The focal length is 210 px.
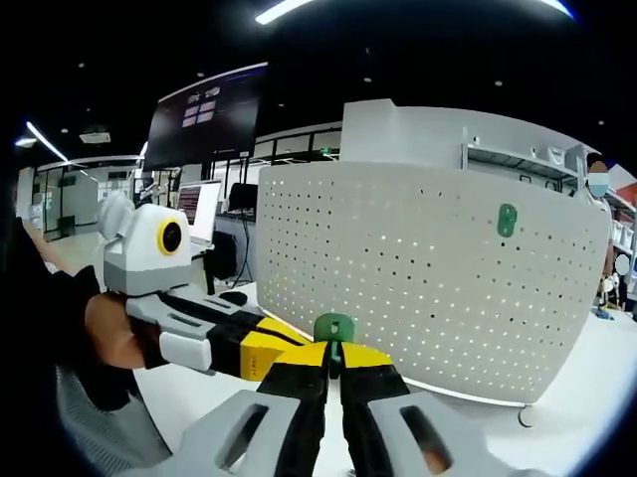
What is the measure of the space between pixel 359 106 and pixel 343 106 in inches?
13.96

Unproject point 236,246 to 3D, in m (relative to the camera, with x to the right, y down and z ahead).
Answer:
(-1.205, 0.040, 2.516)

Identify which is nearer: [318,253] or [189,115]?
[318,253]

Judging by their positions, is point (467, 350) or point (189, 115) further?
point (189, 115)

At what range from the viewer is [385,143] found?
8.099 ft

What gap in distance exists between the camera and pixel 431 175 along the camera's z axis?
0.845 feet

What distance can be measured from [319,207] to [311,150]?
12.807 feet

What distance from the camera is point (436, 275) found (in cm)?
27.2

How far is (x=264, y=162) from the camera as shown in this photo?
468.0 centimetres

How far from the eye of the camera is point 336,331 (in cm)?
11.9

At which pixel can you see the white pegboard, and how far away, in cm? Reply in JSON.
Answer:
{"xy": [428, 268], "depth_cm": 27.8}

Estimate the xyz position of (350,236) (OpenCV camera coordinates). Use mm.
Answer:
(34, -13, 345)

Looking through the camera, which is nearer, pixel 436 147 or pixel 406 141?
pixel 436 147

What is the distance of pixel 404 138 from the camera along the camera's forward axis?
2.343 meters

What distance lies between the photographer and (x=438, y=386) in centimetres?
27.8

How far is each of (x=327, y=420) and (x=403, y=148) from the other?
9.060 ft

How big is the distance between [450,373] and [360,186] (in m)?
0.353

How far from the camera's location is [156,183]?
3.226 m
